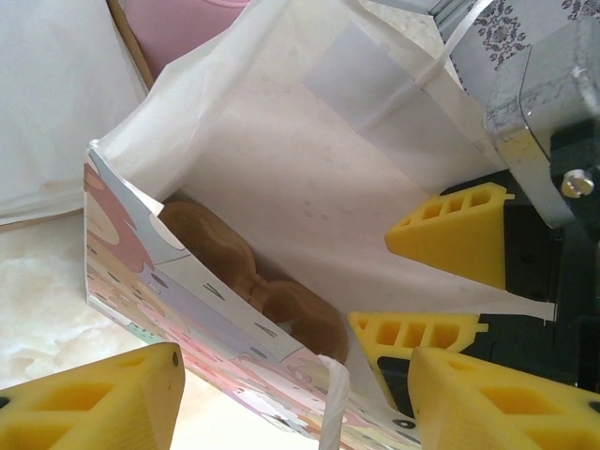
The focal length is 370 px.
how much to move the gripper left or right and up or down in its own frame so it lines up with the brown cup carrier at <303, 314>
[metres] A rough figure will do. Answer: The gripper should go 0.01 metres right and 0.15 metres down.
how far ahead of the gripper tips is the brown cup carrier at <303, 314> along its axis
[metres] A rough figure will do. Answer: 0.20 metres from the fingertips.
